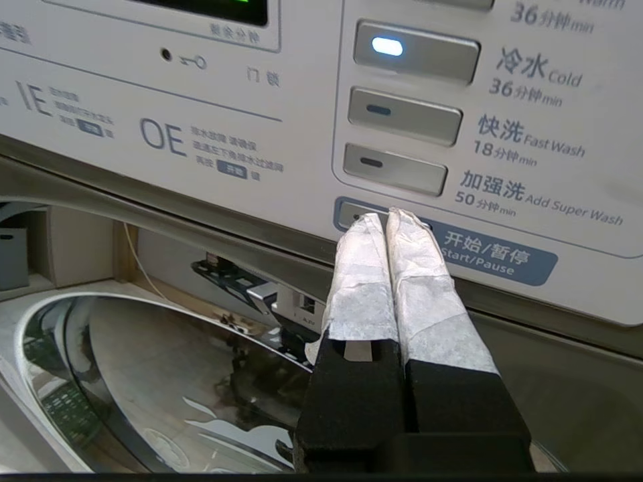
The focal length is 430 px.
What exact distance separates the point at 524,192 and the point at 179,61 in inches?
5.22

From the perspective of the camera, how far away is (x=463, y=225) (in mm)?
158

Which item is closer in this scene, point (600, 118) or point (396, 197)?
point (600, 118)

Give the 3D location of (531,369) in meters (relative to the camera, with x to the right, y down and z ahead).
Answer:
(0.097, 0.060, 0.194)

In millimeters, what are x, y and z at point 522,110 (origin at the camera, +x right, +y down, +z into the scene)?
(61, -40, 127)

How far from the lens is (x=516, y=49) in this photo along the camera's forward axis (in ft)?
0.388

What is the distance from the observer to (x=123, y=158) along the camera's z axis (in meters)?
0.205

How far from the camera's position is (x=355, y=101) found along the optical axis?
14.5cm

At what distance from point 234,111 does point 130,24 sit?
4.7 centimetres

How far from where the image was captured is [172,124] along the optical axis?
0.596ft

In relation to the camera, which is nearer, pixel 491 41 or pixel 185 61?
pixel 491 41

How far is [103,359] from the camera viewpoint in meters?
0.479

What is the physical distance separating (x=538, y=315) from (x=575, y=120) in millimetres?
84

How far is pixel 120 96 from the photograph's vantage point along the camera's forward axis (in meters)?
0.184

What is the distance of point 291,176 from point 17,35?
12.9 centimetres

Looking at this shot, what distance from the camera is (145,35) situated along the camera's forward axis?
0.161 meters

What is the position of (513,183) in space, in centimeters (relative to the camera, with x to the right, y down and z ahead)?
(6.4, -2.0, 14.1)

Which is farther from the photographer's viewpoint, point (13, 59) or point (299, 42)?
point (13, 59)

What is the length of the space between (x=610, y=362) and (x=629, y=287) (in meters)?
0.045

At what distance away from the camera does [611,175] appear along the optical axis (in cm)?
12.8

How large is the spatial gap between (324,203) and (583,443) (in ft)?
0.594
